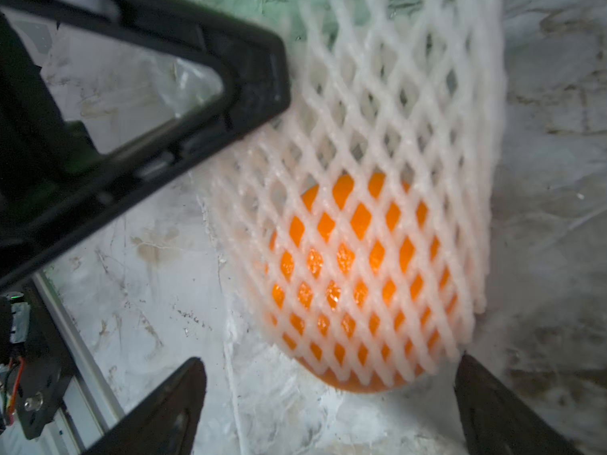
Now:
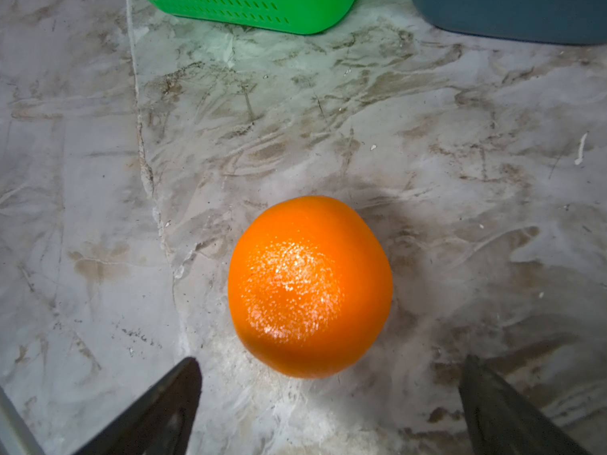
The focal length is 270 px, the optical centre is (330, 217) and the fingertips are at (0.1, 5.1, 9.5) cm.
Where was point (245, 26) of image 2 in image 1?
out of view
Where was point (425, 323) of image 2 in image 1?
[498, 320]
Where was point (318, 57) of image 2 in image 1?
[357, 3]
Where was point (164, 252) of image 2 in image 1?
[209, 237]
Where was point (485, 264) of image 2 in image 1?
[585, 246]
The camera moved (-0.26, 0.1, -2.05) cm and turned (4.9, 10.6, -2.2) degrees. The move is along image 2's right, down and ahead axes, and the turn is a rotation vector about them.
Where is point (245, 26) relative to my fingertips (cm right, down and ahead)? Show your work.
Same point in image 1: out of view, so can't triangulate
Estimated depth ~ 22.6 cm
Right of the camera ~ -7.2 cm
Down from the camera ~ -14.9 cm
Offset = (right, down, depth) - fingertips = (-7.2, -14.9, 22.6) - (0.1, 5.1, 9.5) = (-7.3, -20.0, 13.1) cm
Would closing now pinch that exact spot? no
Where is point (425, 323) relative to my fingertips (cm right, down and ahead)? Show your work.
Same point in image 1: (498, 320)
Lens distortion: small
With the camera's turn undone = (498, 320) rotated by (-4.9, -10.6, 2.2) degrees = (436, 342)
Disparity in y = 342 - 323 = 19 px
Pixels from centre = 342 - 217 = 125 px
Depth = (focal length * move down - pixels from centre * move ahead) / disparity = (270 * 0.1 - 125 * (-2.05)) / 19 = (27 - (-256.25)) / 19 = 283.25 / 19 = 14.9 cm
Right of the camera ~ 5.3 cm
Down from the camera ~ 5.5 cm
Offset = (right, down, depth) - fingertips = (5.3, 5.5, 14.9) - (0.1, 5.1, 9.5) = (5.2, 0.4, 5.4) cm
Would closing now pinch that exact spot? no
